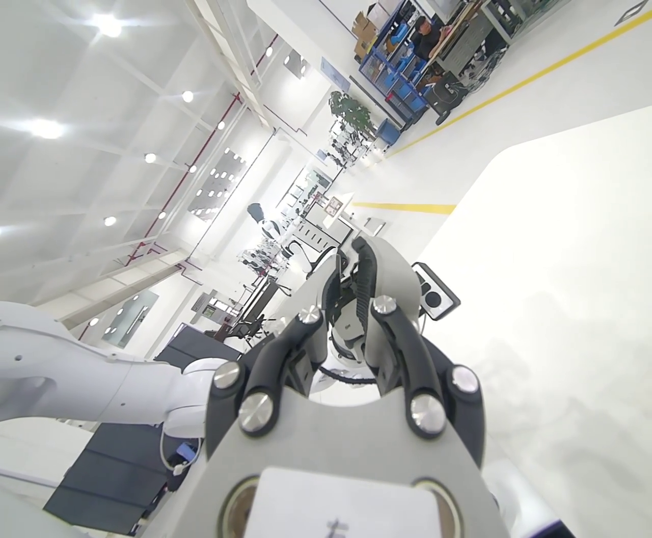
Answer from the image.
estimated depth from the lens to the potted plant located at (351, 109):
4.80 m
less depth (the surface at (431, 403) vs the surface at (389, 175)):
the surface at (431, 403)
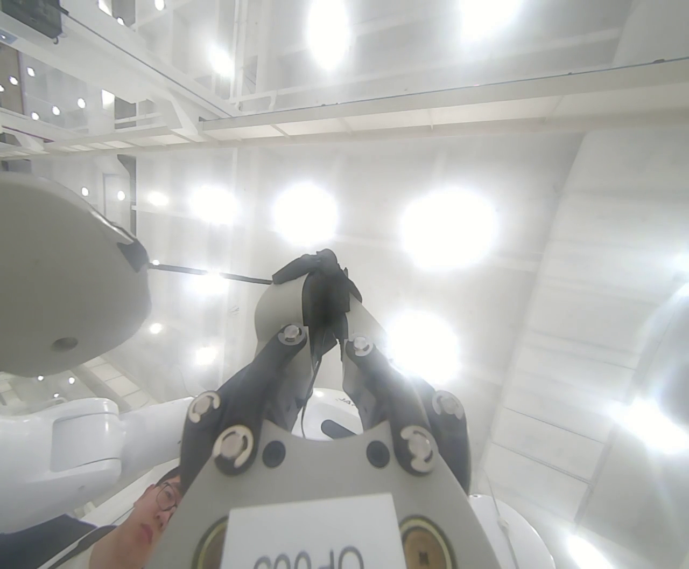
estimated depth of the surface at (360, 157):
2.75 m
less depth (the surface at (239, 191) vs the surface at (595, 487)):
the surface at (595, 487)
